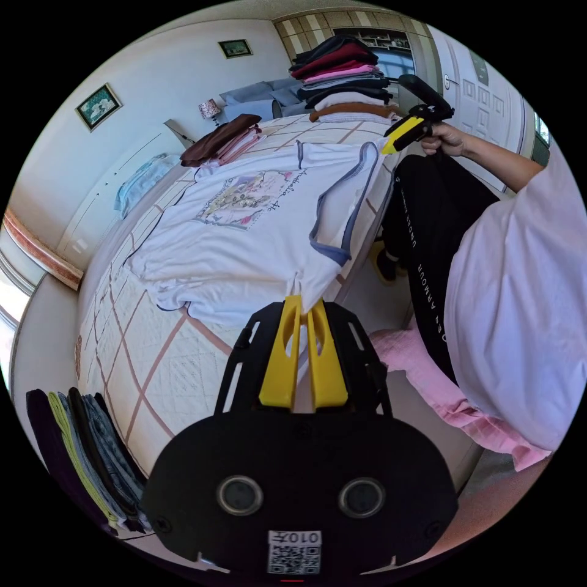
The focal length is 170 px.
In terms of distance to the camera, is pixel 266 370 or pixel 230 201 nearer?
pixel 266 370

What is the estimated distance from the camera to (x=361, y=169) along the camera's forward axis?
0.969 feet

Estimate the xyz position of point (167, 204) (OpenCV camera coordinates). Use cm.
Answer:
(-52.6, -39.0, 51.8)

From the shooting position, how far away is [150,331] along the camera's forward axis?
0.839 feet

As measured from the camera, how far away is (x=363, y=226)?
0.952 feet

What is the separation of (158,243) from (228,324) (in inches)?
15.74

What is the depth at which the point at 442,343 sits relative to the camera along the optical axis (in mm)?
222

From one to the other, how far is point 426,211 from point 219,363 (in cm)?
45.5

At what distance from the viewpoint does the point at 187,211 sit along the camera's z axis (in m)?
0.40

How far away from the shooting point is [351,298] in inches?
31.32

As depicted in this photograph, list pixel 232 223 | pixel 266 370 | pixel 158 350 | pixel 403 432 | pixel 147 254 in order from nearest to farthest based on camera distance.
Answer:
1. pixel 403 432
2. pixel 266 370
3. pixel 158 350
4. pixel 232 223
5. pixel 147 254

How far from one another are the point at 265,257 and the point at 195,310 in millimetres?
135

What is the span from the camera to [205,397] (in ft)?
0.63

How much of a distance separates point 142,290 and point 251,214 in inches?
12.88

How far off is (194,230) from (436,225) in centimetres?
49.6

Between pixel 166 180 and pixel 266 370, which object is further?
pixel 166 180

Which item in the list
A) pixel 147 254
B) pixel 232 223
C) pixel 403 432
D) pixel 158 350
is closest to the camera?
pixel 403 432

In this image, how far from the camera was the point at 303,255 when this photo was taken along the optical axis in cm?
24.3

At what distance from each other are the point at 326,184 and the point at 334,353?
12.67 inches

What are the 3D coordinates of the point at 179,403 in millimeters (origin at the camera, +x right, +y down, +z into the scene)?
(-173, 154, 193)

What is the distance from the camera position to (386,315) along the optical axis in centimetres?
72.7

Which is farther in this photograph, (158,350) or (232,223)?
(232,223)

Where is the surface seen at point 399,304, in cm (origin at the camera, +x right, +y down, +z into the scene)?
(49.3, 2.0, 72.7)
